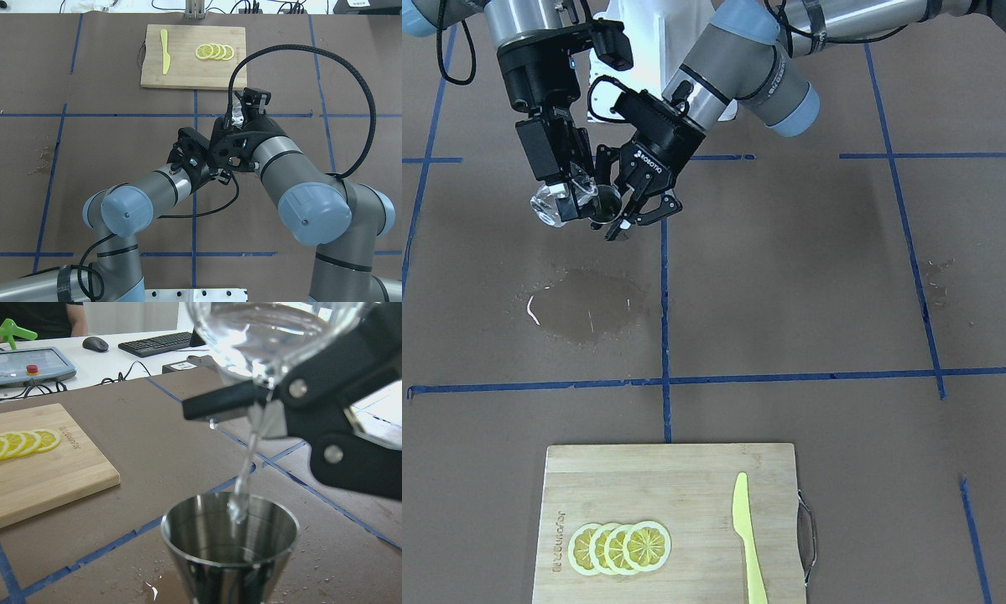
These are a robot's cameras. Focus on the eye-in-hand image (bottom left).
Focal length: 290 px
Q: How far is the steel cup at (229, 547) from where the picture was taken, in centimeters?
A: 22.0 centimeters
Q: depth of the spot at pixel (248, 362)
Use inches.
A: 4.1 inches
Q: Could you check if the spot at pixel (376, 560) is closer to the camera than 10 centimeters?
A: no
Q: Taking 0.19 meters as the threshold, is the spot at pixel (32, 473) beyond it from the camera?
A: yes
